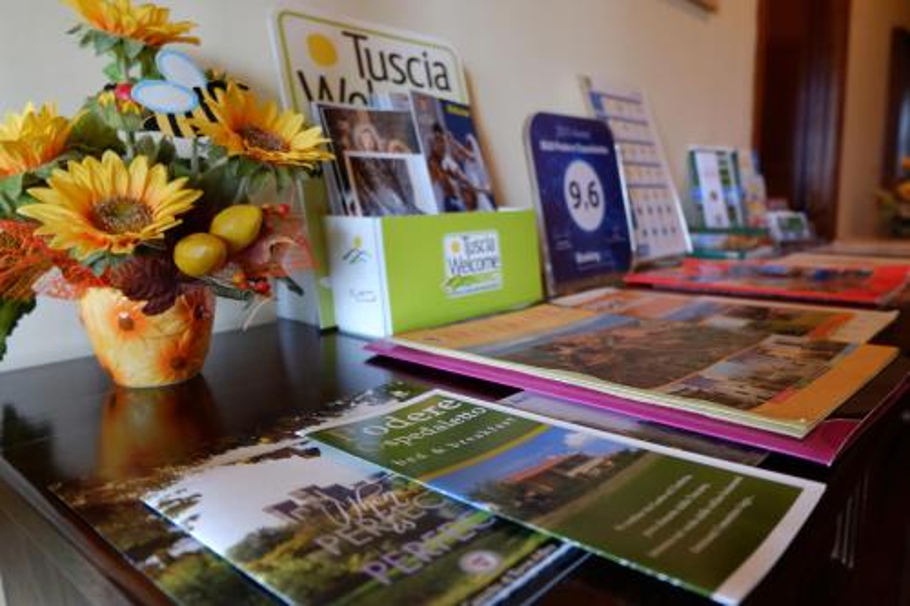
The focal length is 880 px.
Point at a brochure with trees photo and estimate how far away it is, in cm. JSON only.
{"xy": [594, 486], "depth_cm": 39.6}
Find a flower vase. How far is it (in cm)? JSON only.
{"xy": [148, 337], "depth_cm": 53.3}
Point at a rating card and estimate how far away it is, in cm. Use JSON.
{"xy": [641, 171], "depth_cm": 104.7}
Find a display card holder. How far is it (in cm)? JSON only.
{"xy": [430, 268], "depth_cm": 65.7}
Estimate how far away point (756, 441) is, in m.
0.438
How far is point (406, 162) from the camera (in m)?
0.722
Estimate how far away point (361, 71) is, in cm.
73.2
